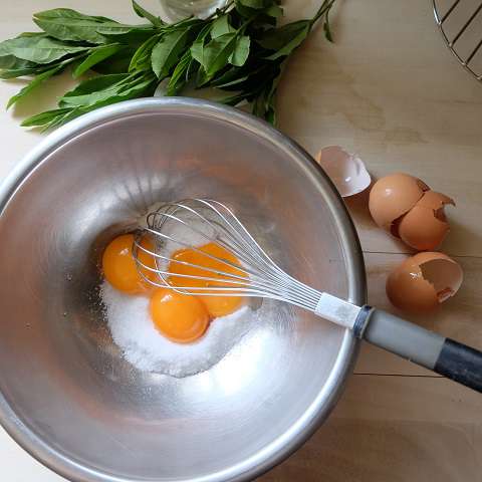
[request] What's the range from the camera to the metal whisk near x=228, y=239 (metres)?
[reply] 0.68 metres.
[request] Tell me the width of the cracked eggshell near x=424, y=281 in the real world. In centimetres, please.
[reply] 4 centimetres.
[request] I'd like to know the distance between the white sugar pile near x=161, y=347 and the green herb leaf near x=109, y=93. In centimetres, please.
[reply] 17 centimetres.
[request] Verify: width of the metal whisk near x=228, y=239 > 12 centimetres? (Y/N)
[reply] N.
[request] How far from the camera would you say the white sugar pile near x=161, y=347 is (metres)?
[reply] 0.68 metres.
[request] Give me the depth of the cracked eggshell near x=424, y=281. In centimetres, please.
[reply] 65 centimetres.
